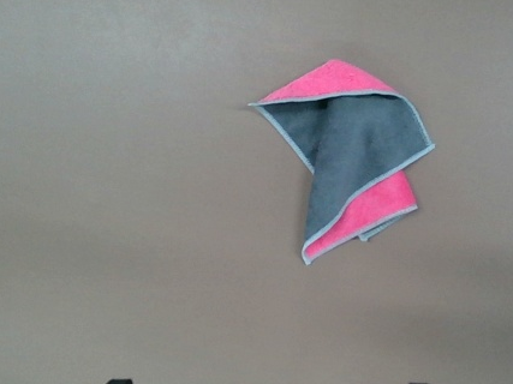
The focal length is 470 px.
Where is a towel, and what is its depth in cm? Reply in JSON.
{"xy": [355, 131], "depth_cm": 52.1}
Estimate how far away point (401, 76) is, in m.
0.511
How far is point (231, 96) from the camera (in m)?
0.530
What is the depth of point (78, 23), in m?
0.525
